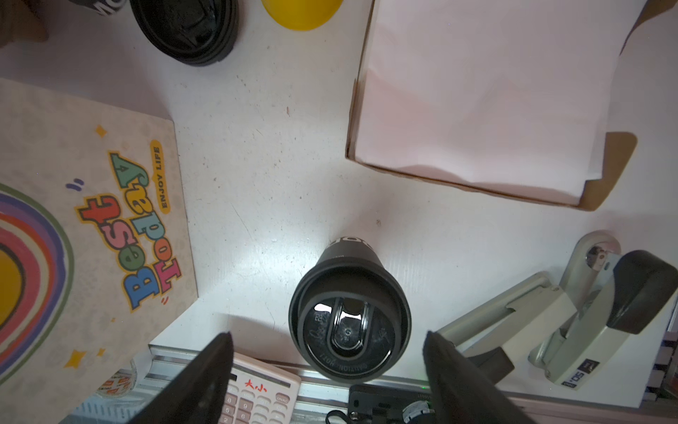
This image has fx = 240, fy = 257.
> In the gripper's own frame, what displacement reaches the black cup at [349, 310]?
right by 1.4 centimetres / down by 3.9 centimetres / forward by 5.3 centimetres
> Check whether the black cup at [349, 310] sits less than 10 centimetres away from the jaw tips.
yes
